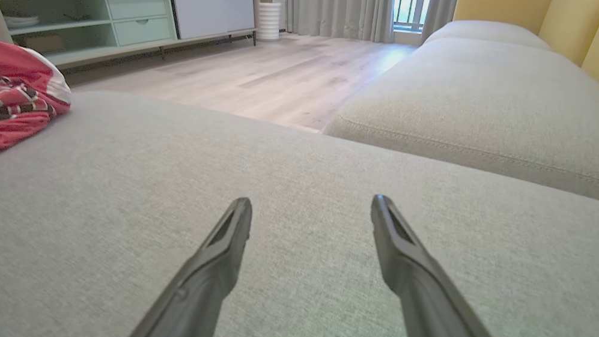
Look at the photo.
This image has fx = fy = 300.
The camera depth at the pale low cabinet at x=121, y=16 is 185 centimeters.
Relative to the camera, point x=448, y=206 sits at a depth of 22 centimeters.
From the camera's viewpoint, the farther of point x=244, y=6 and point x=590, y=307 is point x=244, y=6.
The estimated depth of point x=407, y=288 from the camera is 7 centimeters.
Point x=465, y=190 sits 24 centimeters from the camera.
The picture puts point x=492, y=23 at a depth of 185 centimeters.
Point x=16, y=288 has a depth from the camera of 15 centimeters.
